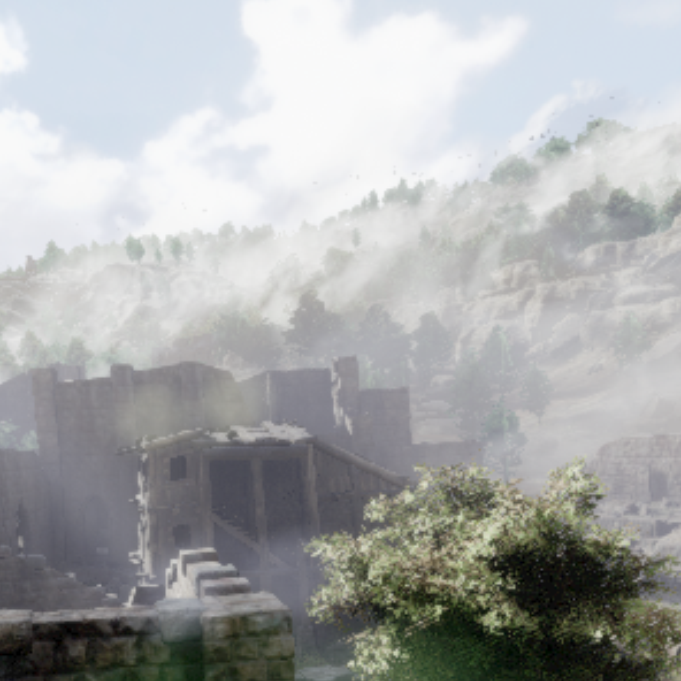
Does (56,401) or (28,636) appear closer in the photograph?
(28,636)

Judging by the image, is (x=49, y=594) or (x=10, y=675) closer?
(x=10, y=675)

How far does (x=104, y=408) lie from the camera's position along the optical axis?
43.9 meters

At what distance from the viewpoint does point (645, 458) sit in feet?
166

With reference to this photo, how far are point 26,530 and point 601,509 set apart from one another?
37.0 meters

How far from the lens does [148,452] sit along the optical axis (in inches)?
1142

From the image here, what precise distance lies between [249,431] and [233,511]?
3.78 meters

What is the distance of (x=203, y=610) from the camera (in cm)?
982

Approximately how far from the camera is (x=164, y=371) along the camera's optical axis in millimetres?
44587

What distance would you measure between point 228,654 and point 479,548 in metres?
6.89

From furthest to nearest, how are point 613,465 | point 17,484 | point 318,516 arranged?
point 613,465 > point 17,484 > point 318,516

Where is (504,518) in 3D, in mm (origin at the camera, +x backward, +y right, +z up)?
(-14756, 3143, -3576)

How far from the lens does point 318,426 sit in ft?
179

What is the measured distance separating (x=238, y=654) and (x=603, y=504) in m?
46.6

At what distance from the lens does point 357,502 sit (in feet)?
109

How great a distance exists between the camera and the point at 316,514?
3047 cm

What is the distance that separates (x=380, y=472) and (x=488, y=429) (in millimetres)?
37161

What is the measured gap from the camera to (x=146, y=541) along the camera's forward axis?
30.9 metres

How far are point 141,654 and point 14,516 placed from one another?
30.6 meters

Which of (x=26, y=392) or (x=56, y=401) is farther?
(x=26, y=392)

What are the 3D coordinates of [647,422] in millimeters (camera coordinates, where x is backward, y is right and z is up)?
(-86602, 32470, -9836)

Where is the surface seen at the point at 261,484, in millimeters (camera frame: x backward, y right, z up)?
(-30004, -3334, -6044)

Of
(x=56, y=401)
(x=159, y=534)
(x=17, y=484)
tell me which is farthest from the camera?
(x=56, y=401)
